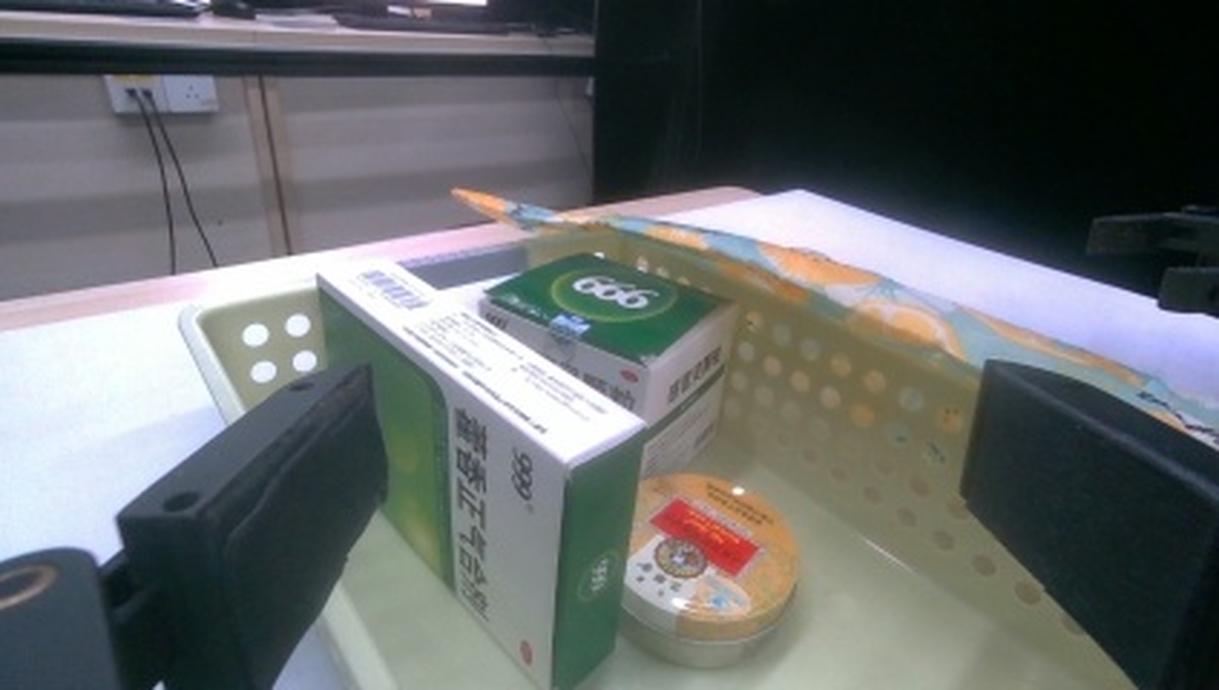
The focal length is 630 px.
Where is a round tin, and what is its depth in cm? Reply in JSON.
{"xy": [711, 562], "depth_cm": 21.3}
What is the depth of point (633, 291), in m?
0.27
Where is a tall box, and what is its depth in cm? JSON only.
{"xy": [472, 461], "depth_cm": 17.9}
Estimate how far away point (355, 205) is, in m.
1.55
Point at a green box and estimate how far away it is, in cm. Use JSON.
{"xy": [613, 326], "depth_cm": 24.2}
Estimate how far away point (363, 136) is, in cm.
149.4
